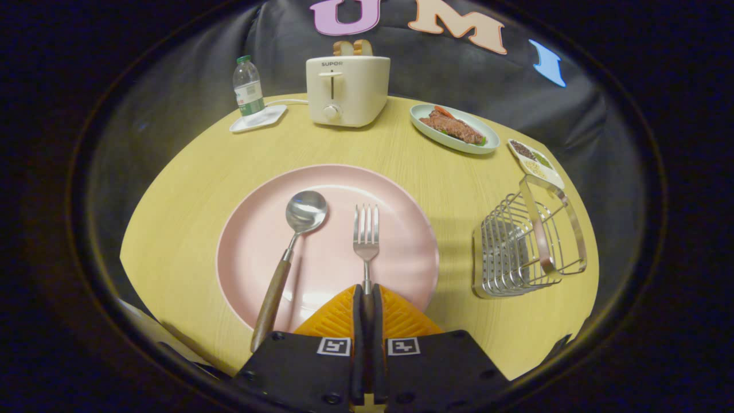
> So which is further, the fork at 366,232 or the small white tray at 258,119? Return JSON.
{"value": "small white tray"}
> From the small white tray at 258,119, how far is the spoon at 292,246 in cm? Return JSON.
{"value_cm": 39.6}
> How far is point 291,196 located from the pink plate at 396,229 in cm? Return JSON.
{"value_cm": 12.8}
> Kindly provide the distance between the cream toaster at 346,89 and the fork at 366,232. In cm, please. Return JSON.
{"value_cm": 25.9}
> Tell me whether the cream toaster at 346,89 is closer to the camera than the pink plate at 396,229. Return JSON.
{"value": false}
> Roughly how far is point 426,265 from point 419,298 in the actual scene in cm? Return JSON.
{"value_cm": 3.5}
